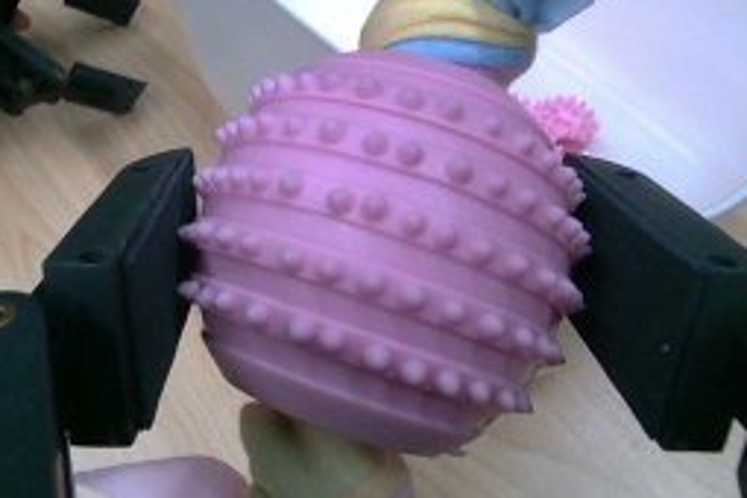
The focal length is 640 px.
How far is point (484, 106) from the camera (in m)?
0.078
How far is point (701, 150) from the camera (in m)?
0.297
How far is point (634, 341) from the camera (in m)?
0.080
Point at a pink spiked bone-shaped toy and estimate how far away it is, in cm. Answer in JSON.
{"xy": [388, 235], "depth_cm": 7.1}
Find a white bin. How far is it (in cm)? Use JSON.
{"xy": [716, 65], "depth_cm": 28.0}
